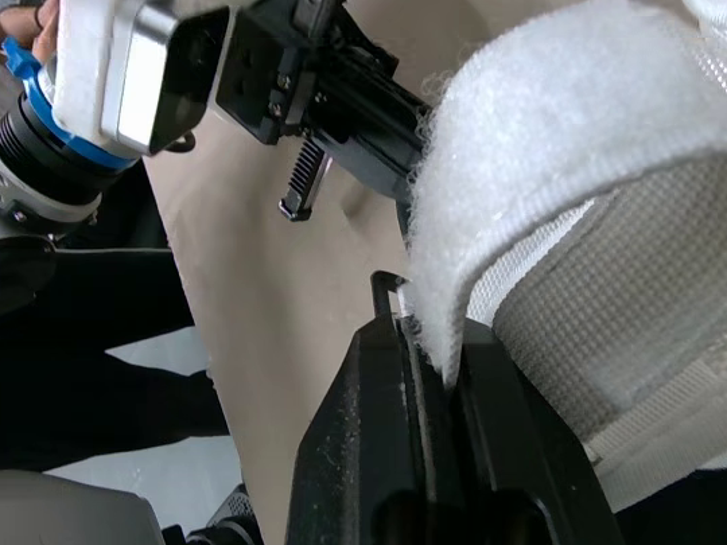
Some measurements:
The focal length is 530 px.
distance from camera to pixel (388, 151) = 17 centimeters
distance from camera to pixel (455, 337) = 7 centimeters
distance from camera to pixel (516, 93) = 6 centimeters
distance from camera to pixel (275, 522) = 25 centimeters
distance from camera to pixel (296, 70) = 17 centimeters
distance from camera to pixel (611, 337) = 8 centimeters
